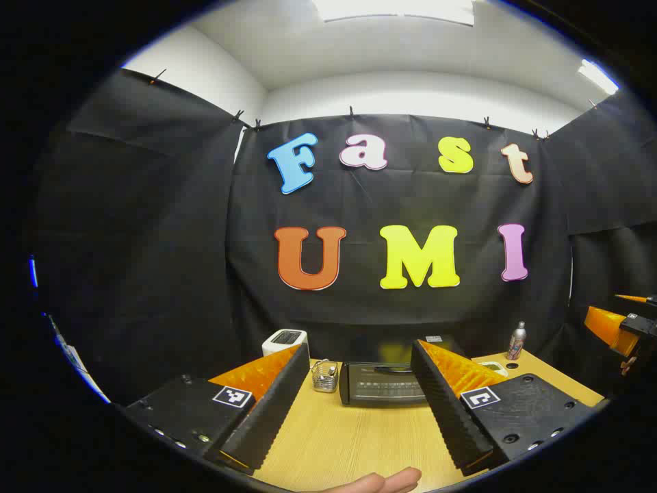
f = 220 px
| the electric oven at [384, 385] depth estimate (cm) | 44.8 |
| the spot at pixel [413, 206] camera range (cm) | 83.6 |
| depth at the spot at pixel [401, 236] (cm) | 81.8 |
